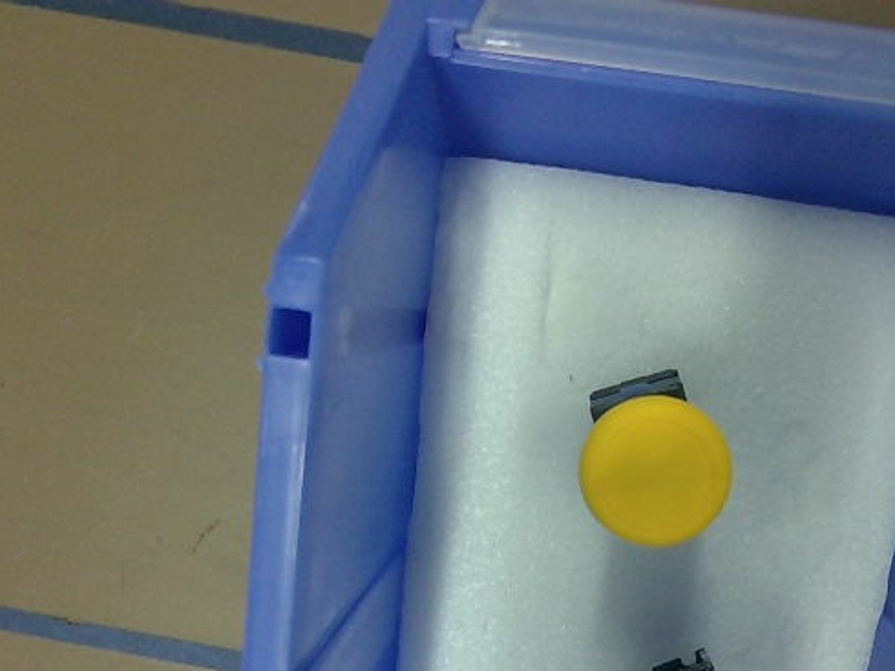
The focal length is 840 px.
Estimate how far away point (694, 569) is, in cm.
27.9
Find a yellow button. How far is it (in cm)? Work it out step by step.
Position in the image: (654, 457)
Opposite edges: (584, 447), (728, 495)
Span in the image = √((728 − 584)² + (495 − 447)²) = 152 px
Physical span ≈ 3.8 cm
Distance from the camera = focal length × physical span ÷ span in the image = 840 × 3.8 ÷ 152 = 21.0 cm
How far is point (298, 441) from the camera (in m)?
0.186
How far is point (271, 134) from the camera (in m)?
0.296
